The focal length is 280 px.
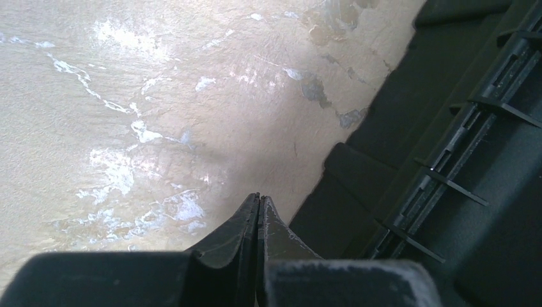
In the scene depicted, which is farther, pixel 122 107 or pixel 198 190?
pixel 198 190

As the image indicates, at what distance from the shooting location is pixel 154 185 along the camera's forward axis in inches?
7.20

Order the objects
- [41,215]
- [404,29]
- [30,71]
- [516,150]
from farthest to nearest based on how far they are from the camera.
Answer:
[404,29], [41,215], [30,71], [516,150]

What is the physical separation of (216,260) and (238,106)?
12.7cm

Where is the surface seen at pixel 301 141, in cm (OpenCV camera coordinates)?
(1.9, -1.0, 20.0)

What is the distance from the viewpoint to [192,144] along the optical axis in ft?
0.591

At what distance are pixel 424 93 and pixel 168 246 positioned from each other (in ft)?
0.650

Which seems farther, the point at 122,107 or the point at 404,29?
the point at 404,29

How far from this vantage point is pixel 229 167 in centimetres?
19.2

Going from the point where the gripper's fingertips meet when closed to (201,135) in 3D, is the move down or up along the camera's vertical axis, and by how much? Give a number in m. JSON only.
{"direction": "up", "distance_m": 0.037}

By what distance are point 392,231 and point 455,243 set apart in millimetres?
20

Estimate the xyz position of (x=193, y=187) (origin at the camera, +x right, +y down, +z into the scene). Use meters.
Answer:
(-0.056, 0.022, 0.190)

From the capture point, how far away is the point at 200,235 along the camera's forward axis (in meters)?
0.204

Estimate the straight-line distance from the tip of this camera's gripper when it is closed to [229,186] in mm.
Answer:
55

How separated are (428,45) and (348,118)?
68mm

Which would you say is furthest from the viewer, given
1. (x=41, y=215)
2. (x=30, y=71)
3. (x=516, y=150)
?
(x=41, y=215)

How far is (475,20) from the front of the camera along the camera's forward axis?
0.475 feet

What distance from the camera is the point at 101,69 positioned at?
0.500 ft

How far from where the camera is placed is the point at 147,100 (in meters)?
0.164

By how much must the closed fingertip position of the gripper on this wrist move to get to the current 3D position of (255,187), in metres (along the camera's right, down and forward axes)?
(-0.007, -0.001, 0.054)

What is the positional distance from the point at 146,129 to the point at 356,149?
0.138 metres

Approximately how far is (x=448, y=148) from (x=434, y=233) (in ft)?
0.103

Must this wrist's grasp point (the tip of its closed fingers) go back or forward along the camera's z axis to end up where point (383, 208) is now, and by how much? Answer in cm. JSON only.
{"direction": "back", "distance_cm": 3.3}

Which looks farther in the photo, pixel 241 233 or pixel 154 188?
pixel 154 188

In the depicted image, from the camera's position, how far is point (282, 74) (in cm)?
18.0

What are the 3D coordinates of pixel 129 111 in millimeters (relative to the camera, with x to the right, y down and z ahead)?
(-88, -27, 164)

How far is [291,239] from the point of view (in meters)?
0.087
